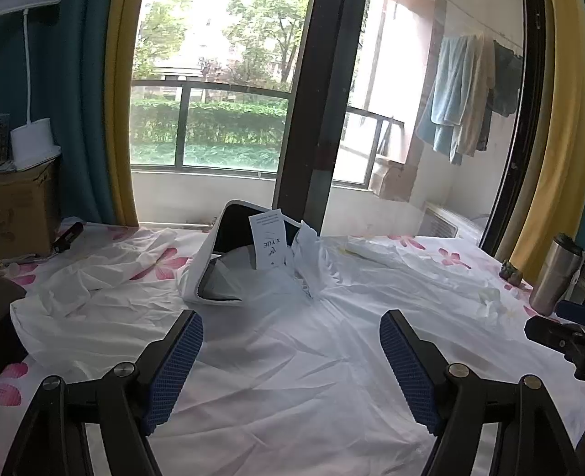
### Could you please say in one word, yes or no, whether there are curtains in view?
Yes

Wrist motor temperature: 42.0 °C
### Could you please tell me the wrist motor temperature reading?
The wrist motor temperature is 42.0 °C.

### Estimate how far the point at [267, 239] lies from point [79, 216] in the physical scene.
About 38.2cm

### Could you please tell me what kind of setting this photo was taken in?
A room with tall windows

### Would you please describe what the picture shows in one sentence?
Black gripper fingers reach in over a wide surface draped with pale sheeting, with a black-and-white open object near the middle, and windows, curtains and hanging fabrics behind it.

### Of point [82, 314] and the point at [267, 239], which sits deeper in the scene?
The point at [267, 239]

